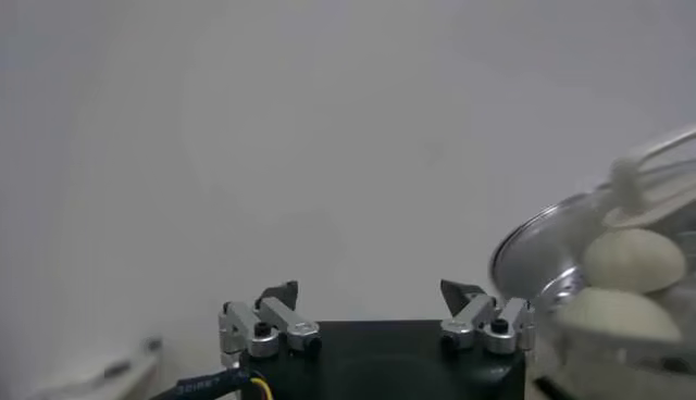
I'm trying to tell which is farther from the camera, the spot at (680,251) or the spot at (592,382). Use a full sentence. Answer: Comparing the spot at (592,382) and the spot at (680,251), the more distant object is the spot at (680,251).
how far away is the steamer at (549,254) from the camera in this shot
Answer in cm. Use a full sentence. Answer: The distance from the camera to the steamer at (549,254) is 35.9 cm.
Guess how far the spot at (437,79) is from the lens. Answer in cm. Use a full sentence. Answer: The range from the camera to the spot at (437,79) is 55.8 cm.
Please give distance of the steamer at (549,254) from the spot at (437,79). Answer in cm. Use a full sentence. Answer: From the steamer at (549,254) to the spot at (437,79) it is 32.3 cm.
